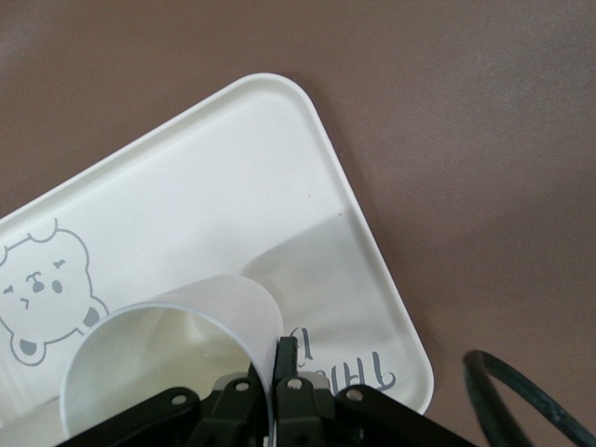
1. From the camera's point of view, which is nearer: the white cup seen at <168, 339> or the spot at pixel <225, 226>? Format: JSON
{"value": "white cup seen at <168, 339>"}
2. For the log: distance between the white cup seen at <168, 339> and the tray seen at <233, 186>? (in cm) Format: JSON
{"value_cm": 9}
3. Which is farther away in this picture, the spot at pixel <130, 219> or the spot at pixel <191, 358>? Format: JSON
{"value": "spot at pixel <130, 219>"}
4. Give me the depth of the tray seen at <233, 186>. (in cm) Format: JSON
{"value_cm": 22}
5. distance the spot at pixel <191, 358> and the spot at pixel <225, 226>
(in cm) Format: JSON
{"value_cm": 8}
